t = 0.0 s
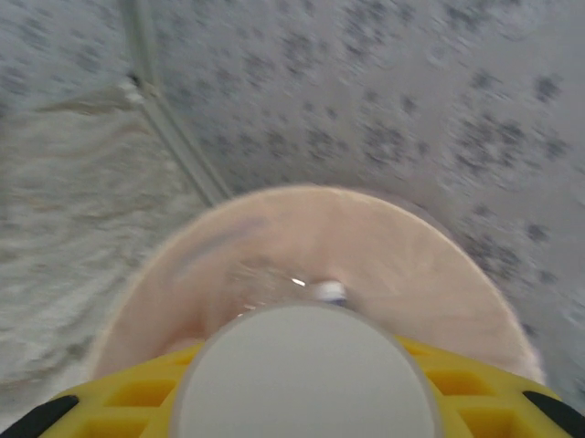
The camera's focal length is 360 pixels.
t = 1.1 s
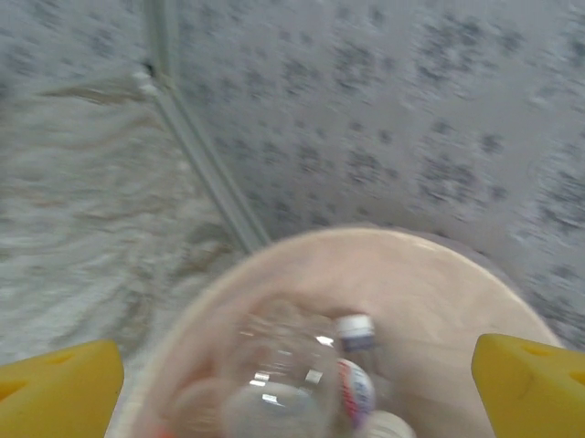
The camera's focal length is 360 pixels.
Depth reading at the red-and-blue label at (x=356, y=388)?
0.296 metres

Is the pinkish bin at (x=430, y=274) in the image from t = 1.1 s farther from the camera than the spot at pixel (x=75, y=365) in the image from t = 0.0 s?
no

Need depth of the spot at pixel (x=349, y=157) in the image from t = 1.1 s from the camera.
0.335 metres

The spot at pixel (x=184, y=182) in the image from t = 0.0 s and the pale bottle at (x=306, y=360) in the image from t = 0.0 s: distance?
0.548 metres

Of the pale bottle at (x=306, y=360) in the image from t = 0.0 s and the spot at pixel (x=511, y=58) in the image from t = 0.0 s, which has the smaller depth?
the pale bottle at (x=306, y=360) in the image from t = 0.0 s

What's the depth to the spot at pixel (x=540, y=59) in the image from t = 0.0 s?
0.172 metres

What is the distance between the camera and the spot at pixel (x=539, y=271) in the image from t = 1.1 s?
0.224 metres

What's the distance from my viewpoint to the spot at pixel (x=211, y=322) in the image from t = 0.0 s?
0.322 metres

